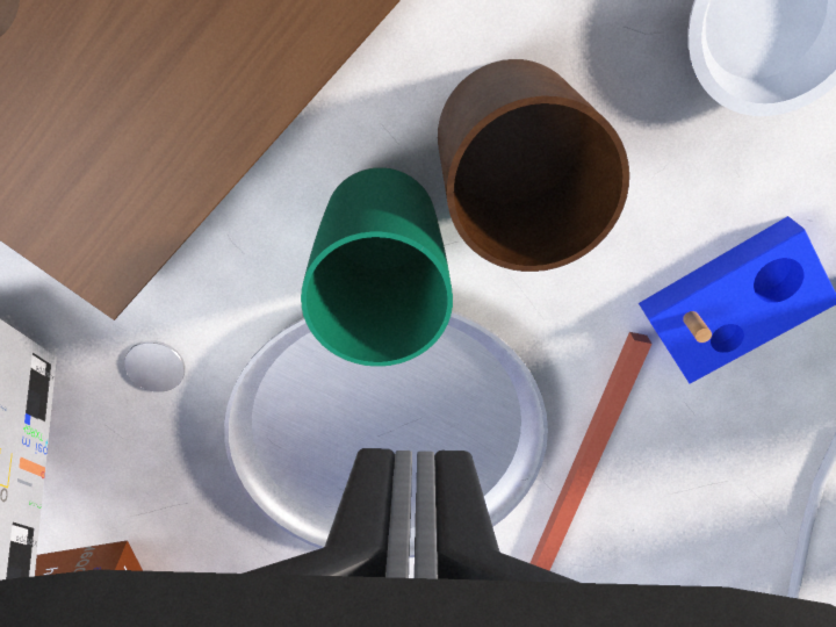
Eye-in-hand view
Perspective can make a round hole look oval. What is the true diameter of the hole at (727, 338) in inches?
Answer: 0.5 inches
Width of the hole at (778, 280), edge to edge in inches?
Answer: 0.8 inches
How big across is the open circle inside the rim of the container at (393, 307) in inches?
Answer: 1.8 inches
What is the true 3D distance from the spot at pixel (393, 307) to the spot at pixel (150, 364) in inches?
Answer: 4.7 inches
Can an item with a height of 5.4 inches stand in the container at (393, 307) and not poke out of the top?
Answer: no
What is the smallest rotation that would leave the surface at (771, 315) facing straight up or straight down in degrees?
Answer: 0°
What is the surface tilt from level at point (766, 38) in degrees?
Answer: 0°
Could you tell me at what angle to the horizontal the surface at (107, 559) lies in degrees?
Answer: 90°
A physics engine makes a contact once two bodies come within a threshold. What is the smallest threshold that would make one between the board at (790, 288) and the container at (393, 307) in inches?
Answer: 3.7 inches
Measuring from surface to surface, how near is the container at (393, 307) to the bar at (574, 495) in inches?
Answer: 3.8 inches
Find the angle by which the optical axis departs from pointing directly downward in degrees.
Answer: 29°
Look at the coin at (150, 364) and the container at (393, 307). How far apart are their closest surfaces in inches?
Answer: 3.4 inches
